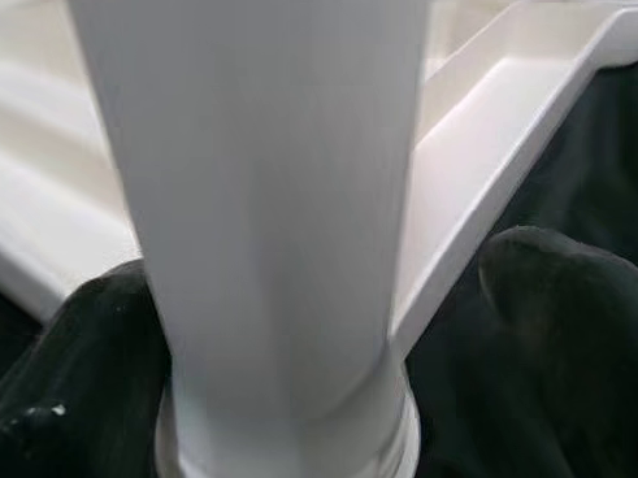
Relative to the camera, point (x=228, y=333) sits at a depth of 7 centimeters.
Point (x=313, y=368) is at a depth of 7 centimeters.
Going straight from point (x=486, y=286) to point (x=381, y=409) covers 3 centimeters.
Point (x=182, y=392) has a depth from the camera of 8 centimeters.
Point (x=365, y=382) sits 8 centimeters from the camera.
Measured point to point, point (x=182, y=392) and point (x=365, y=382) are 3 centimeters apart.
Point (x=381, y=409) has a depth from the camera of 9 centimeters.
